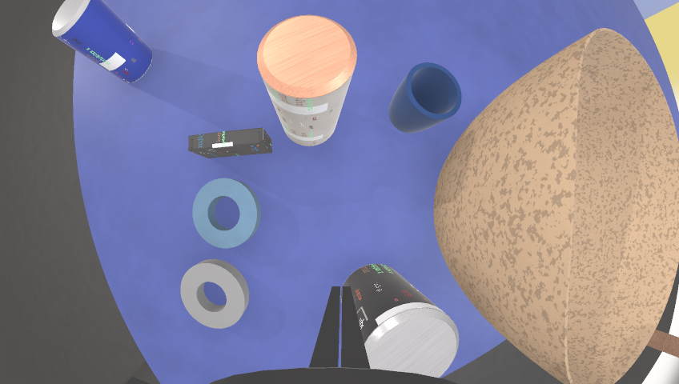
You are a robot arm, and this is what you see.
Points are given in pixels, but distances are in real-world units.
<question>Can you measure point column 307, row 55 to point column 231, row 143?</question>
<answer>about 110 mm</answer>
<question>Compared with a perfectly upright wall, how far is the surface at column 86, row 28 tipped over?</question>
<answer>about 0°</answer>
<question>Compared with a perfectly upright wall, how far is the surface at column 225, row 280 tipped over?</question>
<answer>about 90°</answer>
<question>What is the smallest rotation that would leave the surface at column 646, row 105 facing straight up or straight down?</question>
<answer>about 89°</answer>
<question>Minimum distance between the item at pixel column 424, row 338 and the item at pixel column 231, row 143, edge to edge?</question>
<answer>about 139 mm</answer>
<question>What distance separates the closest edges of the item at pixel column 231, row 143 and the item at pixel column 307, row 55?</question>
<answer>about 15 mm</answer>
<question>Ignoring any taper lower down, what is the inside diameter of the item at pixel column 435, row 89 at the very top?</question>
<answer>about 42 mm</answer>
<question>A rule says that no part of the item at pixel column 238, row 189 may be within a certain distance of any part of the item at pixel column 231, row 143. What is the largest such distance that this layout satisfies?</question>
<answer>about 23 mm</answer>
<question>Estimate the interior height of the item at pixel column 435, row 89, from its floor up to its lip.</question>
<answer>about 66 mm</answer>
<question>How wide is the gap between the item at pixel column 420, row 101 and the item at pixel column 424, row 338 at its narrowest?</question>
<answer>about 130 mm</answer>
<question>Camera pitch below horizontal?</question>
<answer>about 84°</answer>
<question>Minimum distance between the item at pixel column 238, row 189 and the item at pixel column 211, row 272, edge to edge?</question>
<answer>about 17 mm</answer>
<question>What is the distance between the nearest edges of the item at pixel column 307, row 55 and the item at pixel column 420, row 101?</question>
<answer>about 49 mm</answer>
